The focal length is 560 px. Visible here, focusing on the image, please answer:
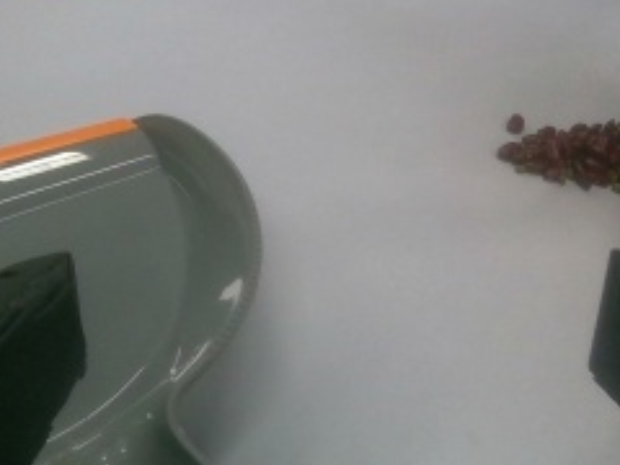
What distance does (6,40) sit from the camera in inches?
11.31

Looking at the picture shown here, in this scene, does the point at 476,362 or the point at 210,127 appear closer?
the point at 476,362

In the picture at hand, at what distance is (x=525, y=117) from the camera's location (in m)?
0.333

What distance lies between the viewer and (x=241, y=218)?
22.1cm

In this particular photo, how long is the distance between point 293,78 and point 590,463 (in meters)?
0.232

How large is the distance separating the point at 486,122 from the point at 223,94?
147 millimetres

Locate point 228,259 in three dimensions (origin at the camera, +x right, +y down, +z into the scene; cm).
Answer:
(-3.0, 1.0, 20.5)

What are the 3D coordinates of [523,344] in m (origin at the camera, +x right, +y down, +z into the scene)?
(0.076, 0.040, 0.204)

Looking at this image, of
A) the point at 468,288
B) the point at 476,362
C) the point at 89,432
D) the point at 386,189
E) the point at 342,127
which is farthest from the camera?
the point at 342,127

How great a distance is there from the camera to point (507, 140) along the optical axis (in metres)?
0.310

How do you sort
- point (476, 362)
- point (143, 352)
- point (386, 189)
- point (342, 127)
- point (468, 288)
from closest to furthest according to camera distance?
point (143, 352) → point (476, 362) → point (468, 288) → point (386, 189) → point (342, 127)

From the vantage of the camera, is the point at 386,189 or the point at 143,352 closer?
the point at 143,352

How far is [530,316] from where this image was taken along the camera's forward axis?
0.215m

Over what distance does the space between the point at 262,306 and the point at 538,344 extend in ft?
0.330

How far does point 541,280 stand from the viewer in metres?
0.231

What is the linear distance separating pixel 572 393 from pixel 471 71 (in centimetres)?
23.6

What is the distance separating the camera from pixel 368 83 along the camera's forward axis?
12.86 inches

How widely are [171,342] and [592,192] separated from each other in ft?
0.731

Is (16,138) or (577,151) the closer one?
(16,138)

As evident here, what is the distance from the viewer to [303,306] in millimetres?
197

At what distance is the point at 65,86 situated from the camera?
26.6 centimetres

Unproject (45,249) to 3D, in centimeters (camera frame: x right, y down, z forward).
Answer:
(-9.2, 0.6, 19.0)

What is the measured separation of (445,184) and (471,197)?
0.013 metres
